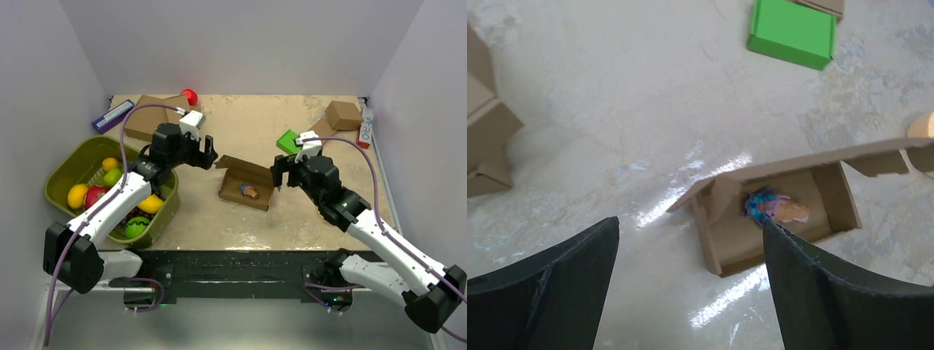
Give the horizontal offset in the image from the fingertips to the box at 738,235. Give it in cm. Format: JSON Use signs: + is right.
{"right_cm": 5}
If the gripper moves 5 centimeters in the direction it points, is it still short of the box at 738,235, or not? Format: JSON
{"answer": true}
